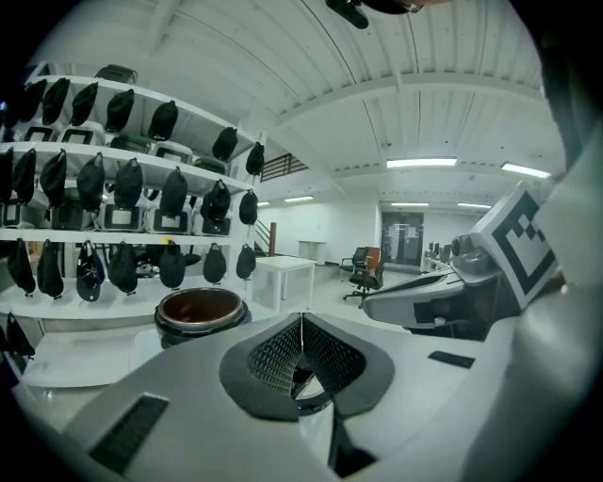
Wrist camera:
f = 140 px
Question: nearer the camera? point [361, 328] or point [254, 257]
a) point [361, 328]
b) point [254, 257]
Answer: a)

Question: How far is point [252, 260] from me, looking through this camera?
a) 0.37 meters
b) 0.62 meters
c) 1.01 meters
d) 1.66 meters
Answer: c)

Question: Which of point [187, 157] and point [349, 327] is at the front, depth-wise?
a) point [349, 327]
b) point [187, 157]
Answer: a)

Question: Say which is nearer to the lens: point [312, 268] or point [332, 287].
a) point [332, 287]
b) point [312, 268]
Answer: b)

Question: Estimate the true distance between point [254, 257] and point [349, 327].
a) 1.02 meters
b) 0.55 meters
Answer: a)

